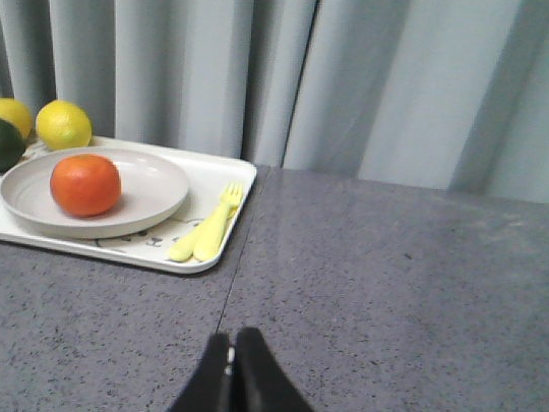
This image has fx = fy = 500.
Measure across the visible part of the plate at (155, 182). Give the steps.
Real size ~ 19.3 cm
Edges: (0, 192), (187, 192)
Size in pixels = 187 - 0 = 187 px
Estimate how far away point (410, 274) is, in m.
0.491
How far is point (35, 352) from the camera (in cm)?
36.1
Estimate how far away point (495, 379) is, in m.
0.373
